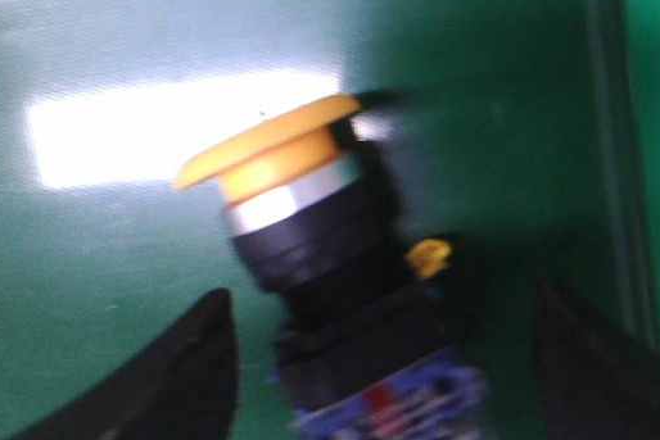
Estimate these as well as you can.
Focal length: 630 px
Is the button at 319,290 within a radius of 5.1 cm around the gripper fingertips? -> yes
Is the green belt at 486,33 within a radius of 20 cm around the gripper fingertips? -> yes
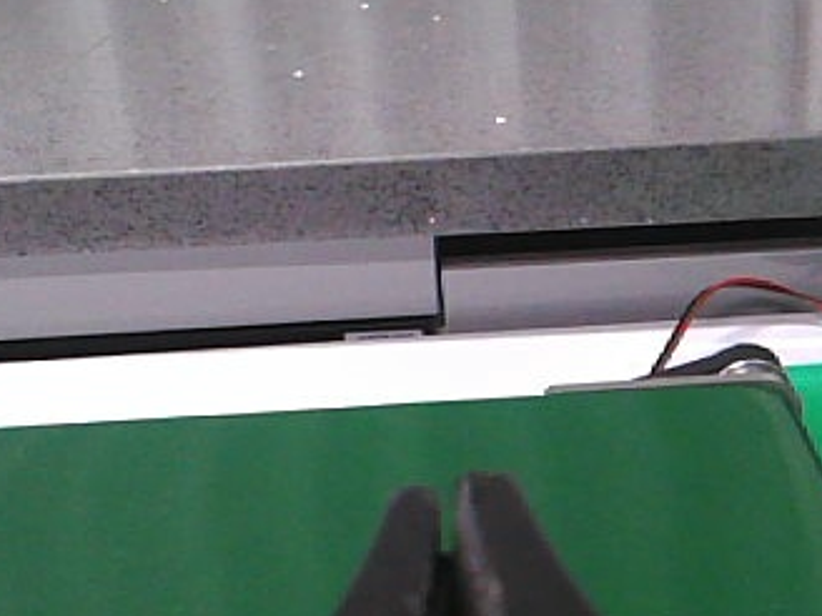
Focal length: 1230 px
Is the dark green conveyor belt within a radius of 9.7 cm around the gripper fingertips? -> no
